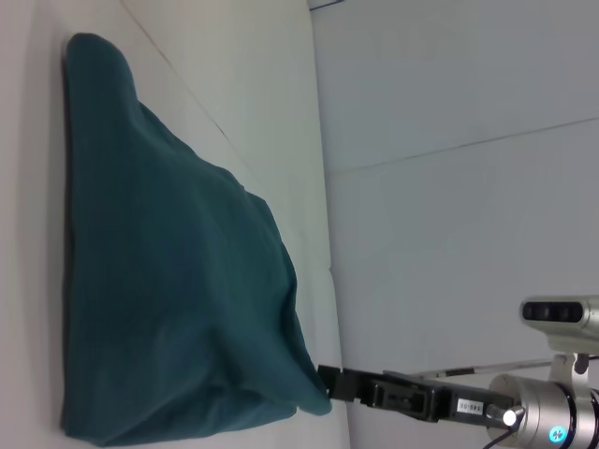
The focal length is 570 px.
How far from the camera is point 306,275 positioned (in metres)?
0.80

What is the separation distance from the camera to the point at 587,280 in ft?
2.75

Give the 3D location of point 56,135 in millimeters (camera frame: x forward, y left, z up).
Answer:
(315, 130, 51)

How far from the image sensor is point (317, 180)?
3.260 feet

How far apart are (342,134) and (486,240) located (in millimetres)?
340

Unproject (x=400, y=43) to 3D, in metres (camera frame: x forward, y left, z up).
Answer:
(1.103, -0.205, 0.355)

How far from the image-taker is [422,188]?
3.230 ft

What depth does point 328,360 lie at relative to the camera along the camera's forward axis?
828 millimetres

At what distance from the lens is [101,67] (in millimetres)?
335

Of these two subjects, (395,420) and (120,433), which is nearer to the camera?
(120,433)

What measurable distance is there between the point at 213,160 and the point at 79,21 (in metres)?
0.20

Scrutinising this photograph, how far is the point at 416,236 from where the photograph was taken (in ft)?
3.14

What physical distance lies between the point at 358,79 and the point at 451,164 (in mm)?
266

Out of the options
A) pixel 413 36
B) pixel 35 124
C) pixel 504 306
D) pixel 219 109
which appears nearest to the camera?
pixel 35 124

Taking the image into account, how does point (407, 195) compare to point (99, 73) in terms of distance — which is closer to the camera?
point (99, 73)

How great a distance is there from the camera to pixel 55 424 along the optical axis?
27.4 centimetres

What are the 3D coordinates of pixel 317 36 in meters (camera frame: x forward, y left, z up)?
(1.185, -0.050, 0.396)

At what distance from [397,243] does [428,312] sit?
0.424ft

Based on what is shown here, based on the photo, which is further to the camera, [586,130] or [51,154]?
[586,130]

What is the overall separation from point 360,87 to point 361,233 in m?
0.30

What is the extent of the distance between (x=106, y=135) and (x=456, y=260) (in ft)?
2.31

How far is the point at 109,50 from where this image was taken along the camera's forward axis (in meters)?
0.34

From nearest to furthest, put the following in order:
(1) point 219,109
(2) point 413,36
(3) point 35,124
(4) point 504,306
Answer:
(3) point 35,124
(1) point 219,109
(4) point 504,306
(2) point 413,36
